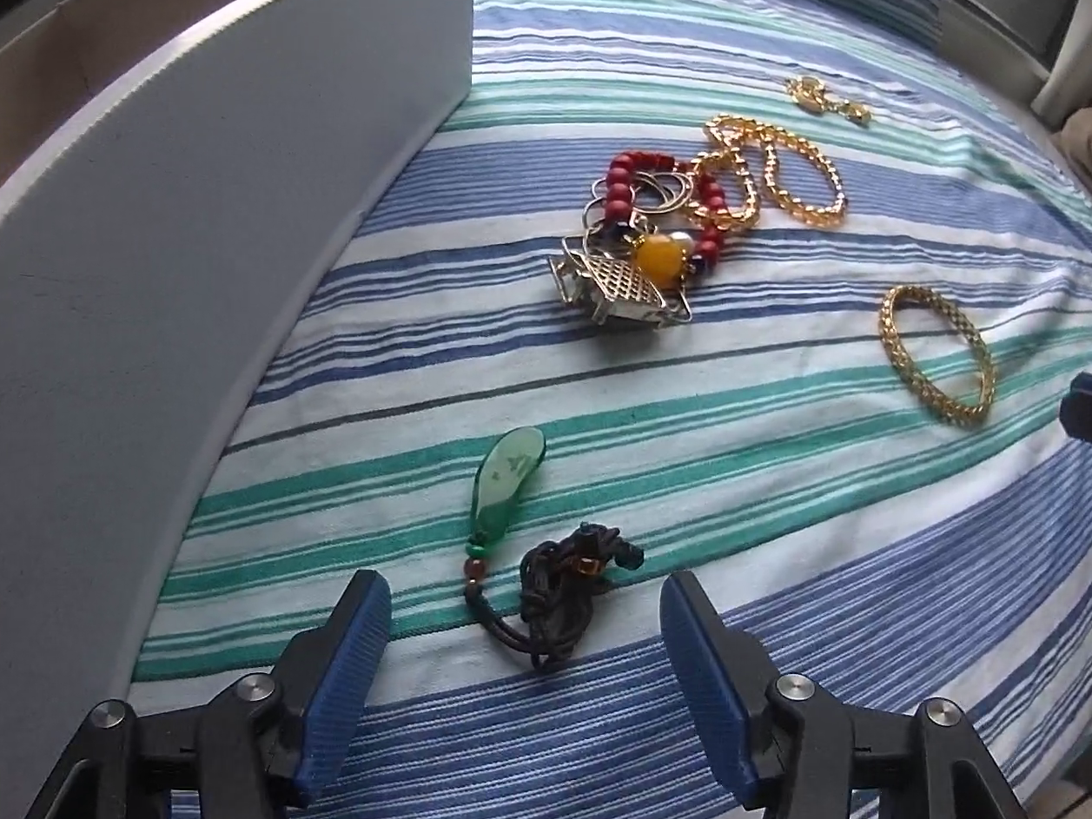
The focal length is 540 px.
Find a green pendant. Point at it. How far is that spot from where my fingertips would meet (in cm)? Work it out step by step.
Where the fingertips would meet: pixel (521, 582), depth ~ 13.1 cm
Green pendant: pixel (519, 451), depth ~ 14.7 cm
Forward = object depth - fingertip depth = 14.7 - 13.1 = 1.6 cm
Right of the fingertips ~ 0.0 cm
Down from the fingertips ~ -3.3 cm
Straight-line distance = sqrt(forward**2 + right**2 + down**2) = sqrt(1.6**2 + 0.0**2 + (-3.3)**2) = 3.7 cm
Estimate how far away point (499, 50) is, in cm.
26.3
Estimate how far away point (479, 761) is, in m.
0.11
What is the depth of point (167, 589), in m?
0.12
